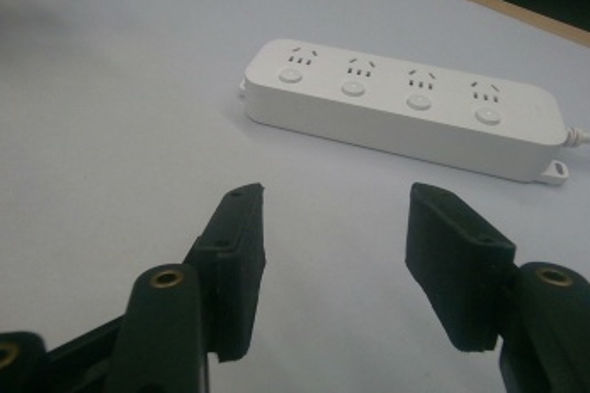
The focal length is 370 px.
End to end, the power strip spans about 19.5 centimeters.
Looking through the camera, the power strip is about 21.9 centimeters away.
